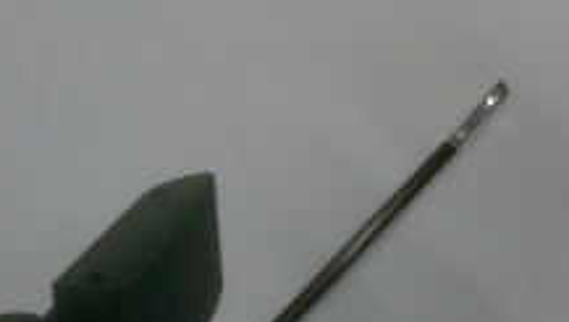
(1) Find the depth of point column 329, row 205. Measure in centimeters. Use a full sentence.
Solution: Seen from the camera, point column 329, row 205 lies at a depth of 19.3 centimeters.
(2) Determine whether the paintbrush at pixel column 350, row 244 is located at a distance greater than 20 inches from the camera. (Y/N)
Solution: N
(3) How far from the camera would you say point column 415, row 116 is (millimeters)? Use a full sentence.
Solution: In camera coordinates, point column 415, row 116 has a depth of 205 millimeters.
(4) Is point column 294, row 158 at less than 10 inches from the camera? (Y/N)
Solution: Y
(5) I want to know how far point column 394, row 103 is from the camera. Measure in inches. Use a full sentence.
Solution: The z-distance from the camera to point column 394, row 103 is 8.2 inches.
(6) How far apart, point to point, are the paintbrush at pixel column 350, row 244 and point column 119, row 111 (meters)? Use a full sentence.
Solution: From the paintbrush at pixel column 350, row 244 to point column 119, row 111 it is 0.095 meters.
